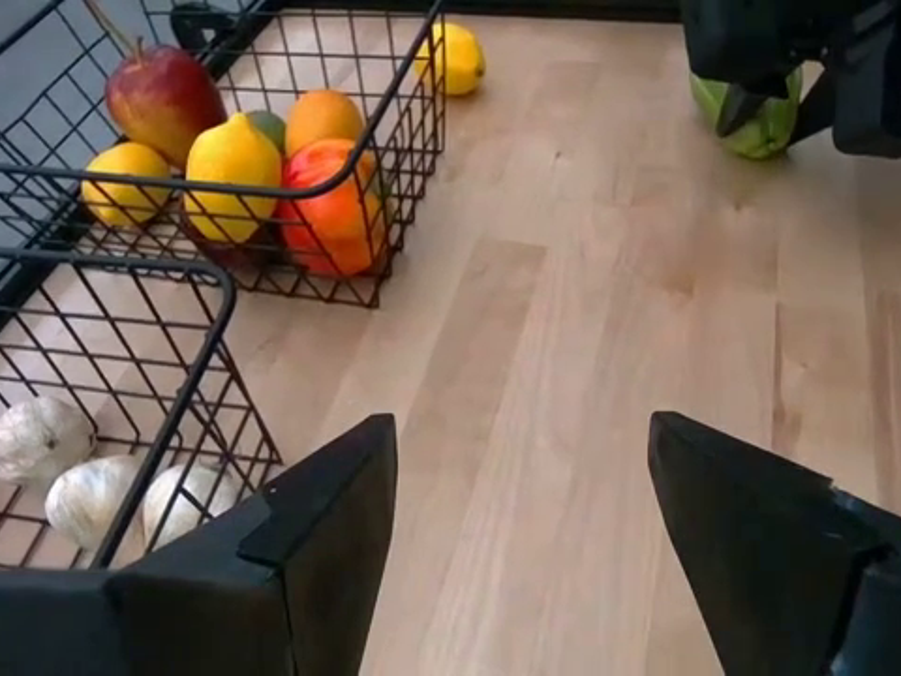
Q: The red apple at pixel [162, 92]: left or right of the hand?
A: Left
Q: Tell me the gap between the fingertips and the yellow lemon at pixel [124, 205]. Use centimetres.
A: 37.5 cm
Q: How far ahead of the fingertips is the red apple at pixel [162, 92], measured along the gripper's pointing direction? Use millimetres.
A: 364 mm
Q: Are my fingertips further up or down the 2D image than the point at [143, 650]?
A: Up
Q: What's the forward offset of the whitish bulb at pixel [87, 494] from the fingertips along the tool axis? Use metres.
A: 0.144 m
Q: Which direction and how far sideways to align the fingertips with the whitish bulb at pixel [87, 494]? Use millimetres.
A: 188 mm to the left
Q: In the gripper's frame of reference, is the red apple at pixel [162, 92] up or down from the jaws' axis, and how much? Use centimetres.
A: 7.7 cm up
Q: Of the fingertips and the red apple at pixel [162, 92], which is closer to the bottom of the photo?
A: The fingertips
